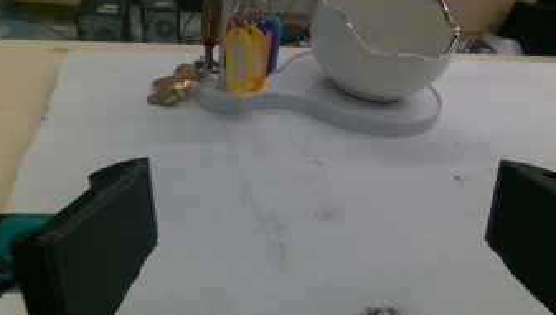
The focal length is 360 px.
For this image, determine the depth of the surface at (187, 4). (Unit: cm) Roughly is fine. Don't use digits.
Two hundred forty-four centimetres.
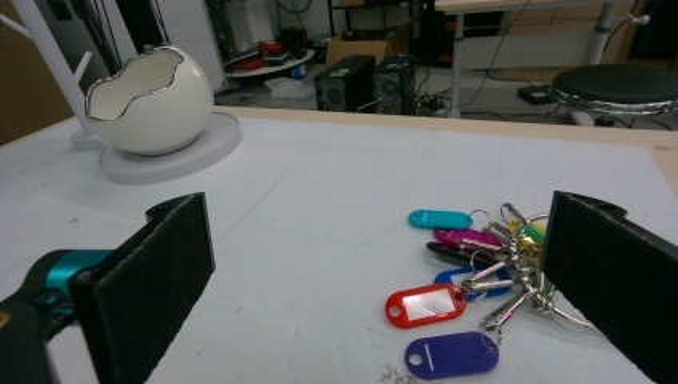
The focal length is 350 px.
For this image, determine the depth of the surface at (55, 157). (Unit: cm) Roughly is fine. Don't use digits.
Forty-six centimetres.
